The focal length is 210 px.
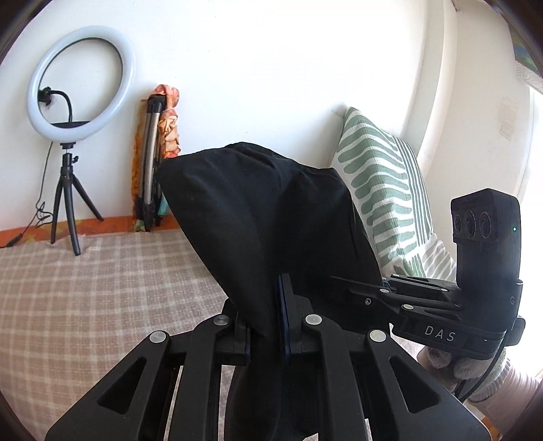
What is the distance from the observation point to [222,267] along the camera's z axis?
0.090 meters

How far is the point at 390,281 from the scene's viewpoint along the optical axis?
16.3 centimetres

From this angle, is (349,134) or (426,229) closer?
(349,134)

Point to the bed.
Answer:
[85,288]

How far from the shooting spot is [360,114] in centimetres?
57.5

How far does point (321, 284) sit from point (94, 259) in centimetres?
41.1

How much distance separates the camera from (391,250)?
51.4cm

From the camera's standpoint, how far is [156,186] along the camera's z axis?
41.0cm

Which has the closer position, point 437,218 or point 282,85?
point 282,85

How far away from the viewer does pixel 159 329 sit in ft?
0.818

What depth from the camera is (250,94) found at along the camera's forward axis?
45.3cm

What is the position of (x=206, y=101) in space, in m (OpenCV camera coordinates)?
(-0.144, -0.287, 0.412)

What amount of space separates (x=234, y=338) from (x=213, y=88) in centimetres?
50.2

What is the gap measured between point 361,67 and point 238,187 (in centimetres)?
76.0

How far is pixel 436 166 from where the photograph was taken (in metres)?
0.990

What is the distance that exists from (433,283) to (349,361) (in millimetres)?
166

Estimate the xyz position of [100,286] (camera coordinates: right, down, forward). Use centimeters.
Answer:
(-28.9, 10.6, 26.3)

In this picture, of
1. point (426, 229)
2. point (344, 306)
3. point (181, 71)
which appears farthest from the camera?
point (426, 229)
